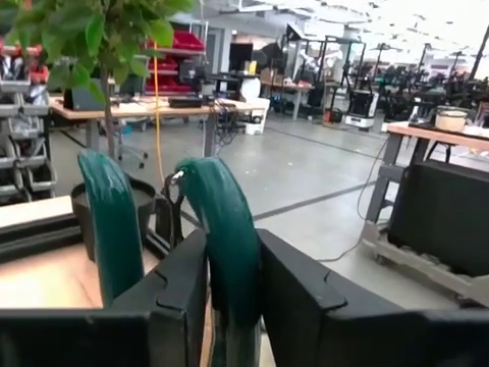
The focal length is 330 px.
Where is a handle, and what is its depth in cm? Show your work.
Position in the image: (118, 250)
Edges: (94, 228), (137, 221)
Size in the image = √((137 - 94)² + (228 - 221)²) = 44 px
Physical size ≈ 1.4 cm
Depth = focal length × physical size / size in the image = 330 × 1.4 / 44 = 10.5 cm
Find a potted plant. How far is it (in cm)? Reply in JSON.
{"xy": [91, 32], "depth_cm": 31.6}
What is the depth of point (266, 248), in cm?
8.9
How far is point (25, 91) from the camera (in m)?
1.863
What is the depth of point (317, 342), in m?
0.060
